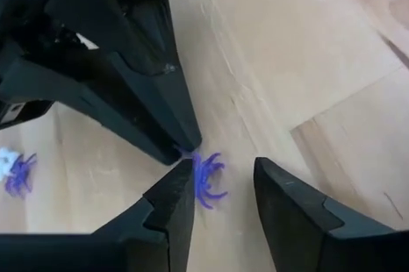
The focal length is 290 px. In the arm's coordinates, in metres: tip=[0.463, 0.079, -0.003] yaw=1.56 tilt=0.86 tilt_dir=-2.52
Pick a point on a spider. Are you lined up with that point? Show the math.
Spider: pixel (206, 177)
Spot straight below the gripper: (242, 179)
Offset right in the picture ≈ -0.017 m
Offset up in the picture ≈ 0.002 m
Picture right, in the arm's axes = (cos(yaw), sin(yaw)) = (cos(1.56), sin(1.56)) = (0.011, 1.000)
Picture up, in the arm's axes = (-sin(yaw), cos(yaw)) = (-1.000, 0.011)
Move = offset right * picture right + offset up * picture up = -0.017 * (0.011, 1.000) + 0.002 * (-1.000, 0.011) = (-0.002, -0.017) m
Goal = tip + move = (0.463, 0.079) + (-0.002, -0.017) = (0.461, 0.062) m
Distance to move = sqrt((-0.002)^2 + (-0.017)^2) = 0.017 m
Lined up (within 0.02 m)? 0.017 < 0.02, so yes
